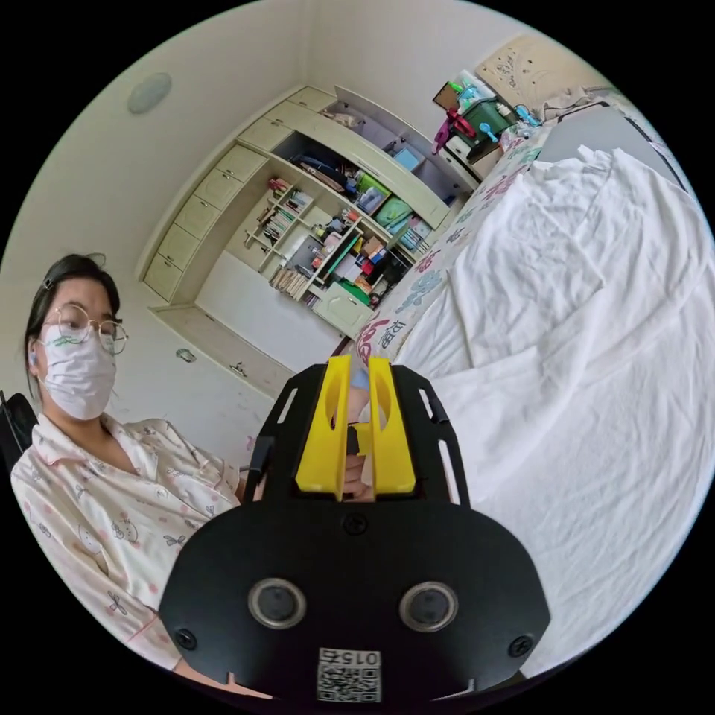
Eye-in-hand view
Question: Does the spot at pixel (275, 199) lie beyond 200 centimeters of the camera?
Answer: yes

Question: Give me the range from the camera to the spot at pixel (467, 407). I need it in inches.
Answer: 11.0 inches

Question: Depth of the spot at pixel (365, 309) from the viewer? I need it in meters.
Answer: 3.018 meters

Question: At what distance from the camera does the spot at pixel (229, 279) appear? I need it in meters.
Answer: 3.159 meters

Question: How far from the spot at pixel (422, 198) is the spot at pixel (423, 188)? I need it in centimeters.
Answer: 18.0 centimeters

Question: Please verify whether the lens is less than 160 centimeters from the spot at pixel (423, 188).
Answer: no

